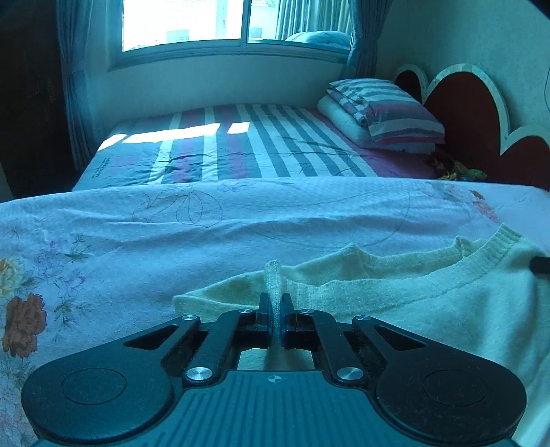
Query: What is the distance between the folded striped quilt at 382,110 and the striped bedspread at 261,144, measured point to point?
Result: About 617 mm.
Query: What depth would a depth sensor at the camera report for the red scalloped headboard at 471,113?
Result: About 1004 mm.
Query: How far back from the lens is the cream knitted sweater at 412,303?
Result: About 177 mm.
